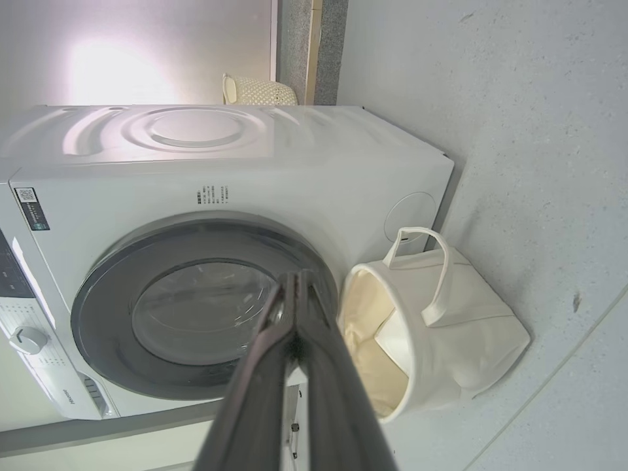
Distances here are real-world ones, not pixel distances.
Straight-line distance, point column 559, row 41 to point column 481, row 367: 47 cm.
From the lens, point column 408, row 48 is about 77 cm away.
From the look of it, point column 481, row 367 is 49 cm from the camera.
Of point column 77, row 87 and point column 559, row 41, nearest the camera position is point column 559, row 41.
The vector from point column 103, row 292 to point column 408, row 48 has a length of 82 cm.
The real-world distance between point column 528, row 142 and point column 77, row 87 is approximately 137 cm.
